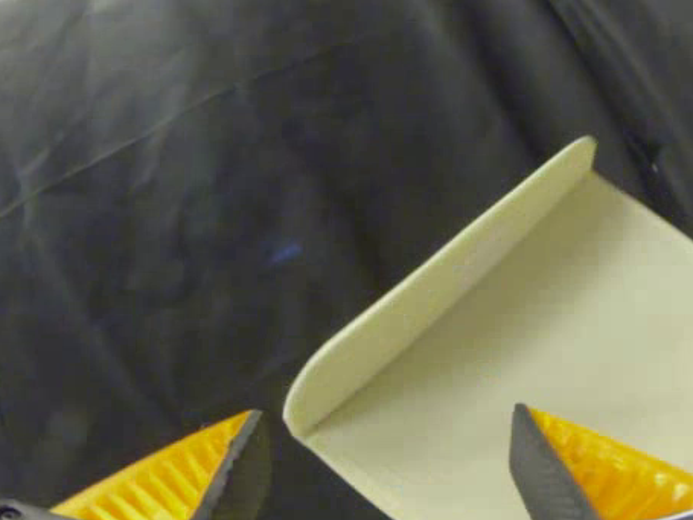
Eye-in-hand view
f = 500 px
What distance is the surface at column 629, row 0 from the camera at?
Around 754 millimetres.
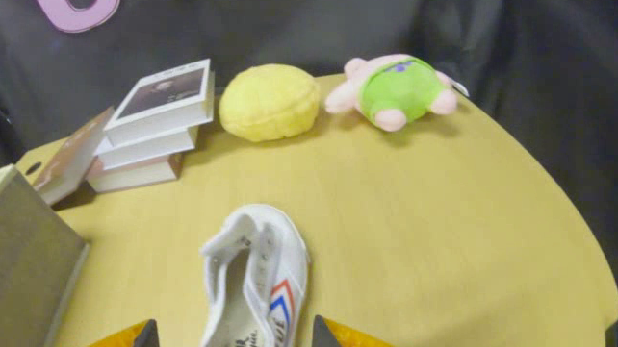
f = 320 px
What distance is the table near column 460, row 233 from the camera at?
Around 314 millimetres.
